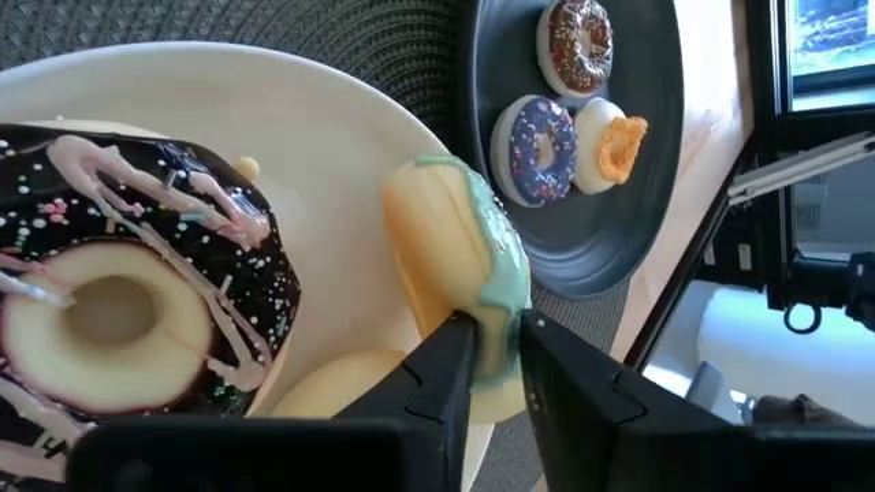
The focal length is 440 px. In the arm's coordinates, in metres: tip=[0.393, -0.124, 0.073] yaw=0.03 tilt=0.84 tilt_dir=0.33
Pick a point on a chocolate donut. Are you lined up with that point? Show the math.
Chocolate donut: at (123, 295)
Where the gripper would land if lowered vertically: (336, 289)
Offset right in the image ≈ -0.065 m
Offset up in the image ≈ 0.012 m
Image right, in the arm's axes = (cos(yaw), sin(yaw)) = (cos(0.03), sin(0.03)) = (1.000, 0.030)
Image up, in the arm's axes = (-sin(yaw), cos(yaw)) = (-0.030, 1.000)
Move = offset right × image right + offset up × image up = -0.065 × (1.000, 0.030) + 0.012 × (-0.030, 1.000) = (-0.065, 0.010) m
New position = tip + move = (0.393, -0.124) + (-0.065, 0.010) = (0.328, -0.114) m
Length of the move = √((-0.065)² + 0.010²) = 0.066 m
Lined up (within 0.02 m)? 0.066 ≥ 0.02, so no
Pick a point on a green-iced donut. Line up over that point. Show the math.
Green-iced donut: at (465, 279)
Where the gripper would land if lowered vertically: (336, 289)
Offset right in the image ≈ -0.009 m (measured in the arm's xy plane; from this camera angle, the point appears right of the landing spot)
Offset up in the image ≈ 0.013 m
Image right, in the arm's axes = (cos(yaw), sin(yaw)) = (cos(0.03), sin(0.03)) = (1.000, 0.030)
Image up, in the arm's axes = (-sin(yaw), cos(yaw)) = (-0.030, 1.000)
Move = offset right × image right + offset up × image up = -0.009 × (1.000, 0.030) + 0.013 × (-0.030, 1.000) = (-0.009, 0.013) m
New position = tip + move = (0.393, -0.124) + (-0.009, 0.013) = (0.384, -0.111) m
Length of the move = √((-0.009)² + 0.013²) = 0.016 m
Lined up already (within 0.02 m)? 0.016 < 0.02, so yes
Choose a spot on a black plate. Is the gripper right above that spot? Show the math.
Black plate: at (671, 123)
Where the gripper would land if lowered vertically: (336, 289)
Offset right in the image ≈ 0.225 m
Offset up in the image ≈ 0.076 m
Image right, in the arm's axes = (cos(yaw), sin(yaw)) = (cos(0.03), sin(0.03)) = (1.000, 0.030)
Image up, in the arm's axes = (-sin(yaw), cos(yaw)) = (-0.030, 1.000)
Move = offset right × image right + offset up × image up = 0.225 × (1.000, 0.030) + 0.076 × (-0.030, 1.000) = (0.223, 0.083) m
New position = tip + move = (0.393, -0.124) + (0.223, 0.083) = (0.616, -0.041) m
Length of the move = √(0.223² + 0.083²) = 0.238 m
Lined up (within 0.02 m)? 0.238 ≥ 0.02, so no
